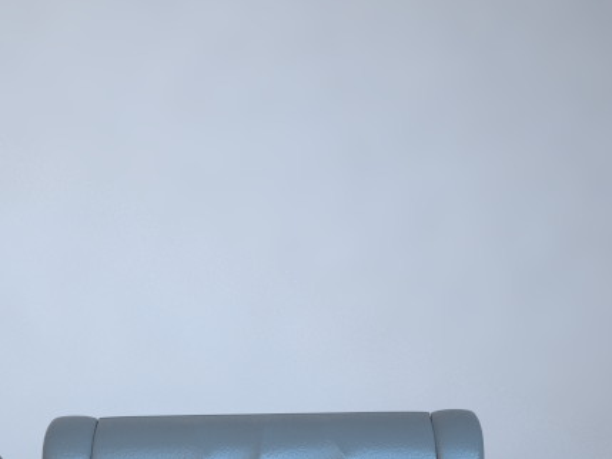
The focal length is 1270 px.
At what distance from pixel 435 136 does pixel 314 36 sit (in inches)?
20.7

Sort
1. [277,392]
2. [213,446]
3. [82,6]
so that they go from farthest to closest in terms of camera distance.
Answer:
[277,392] → [82,6] → [213,446]

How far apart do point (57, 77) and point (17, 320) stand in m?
0.85

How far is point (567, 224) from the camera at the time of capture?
441 centimetres

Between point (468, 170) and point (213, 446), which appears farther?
point (468, 170)

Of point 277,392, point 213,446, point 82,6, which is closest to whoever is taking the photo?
point 213,446

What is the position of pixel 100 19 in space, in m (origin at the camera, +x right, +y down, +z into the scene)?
(-0.67, -0.68, 4.23)

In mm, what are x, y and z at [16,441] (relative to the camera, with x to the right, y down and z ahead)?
(-1044, 764, 4542)

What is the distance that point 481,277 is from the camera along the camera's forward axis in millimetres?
4450

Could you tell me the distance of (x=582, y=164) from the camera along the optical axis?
4.37m

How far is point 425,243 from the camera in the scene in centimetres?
442

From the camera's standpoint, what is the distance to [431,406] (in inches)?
179

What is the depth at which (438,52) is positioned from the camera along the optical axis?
4273 millimetres

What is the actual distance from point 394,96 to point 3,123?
131 centimetres

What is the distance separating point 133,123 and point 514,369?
160cm

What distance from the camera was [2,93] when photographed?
4.27 metres

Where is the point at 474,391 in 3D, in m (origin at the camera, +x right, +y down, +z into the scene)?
(0.61, 0.59, 4.54)

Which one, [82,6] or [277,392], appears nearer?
[82,6]

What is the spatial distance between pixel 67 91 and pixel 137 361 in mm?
963

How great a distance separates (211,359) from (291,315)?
33 cm

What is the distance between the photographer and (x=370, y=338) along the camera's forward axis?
4.49 meters

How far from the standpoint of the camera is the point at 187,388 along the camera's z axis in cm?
451

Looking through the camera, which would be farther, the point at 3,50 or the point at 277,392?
the point at 277,392
